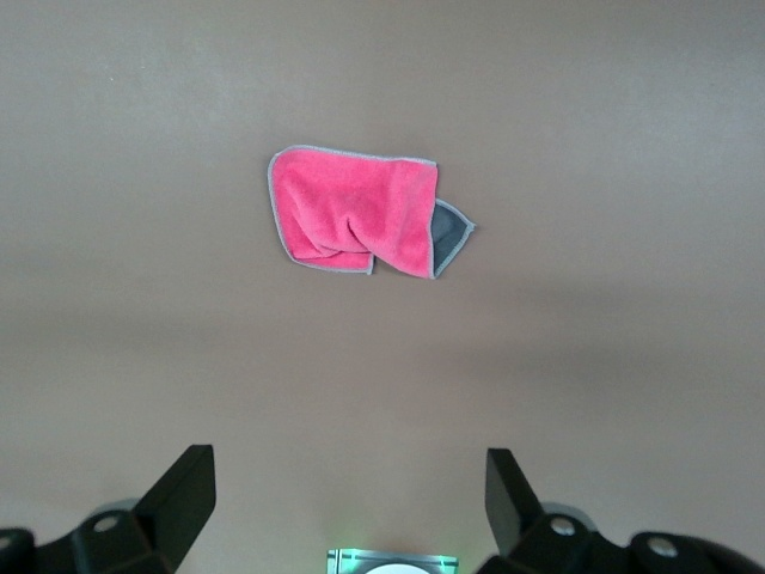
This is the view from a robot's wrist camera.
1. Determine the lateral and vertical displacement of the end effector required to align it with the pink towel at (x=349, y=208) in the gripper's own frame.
2.8 centimetres to the left and 10.9 centimetres up
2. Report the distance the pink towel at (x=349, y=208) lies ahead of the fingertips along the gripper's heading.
about 39.6 centimetres
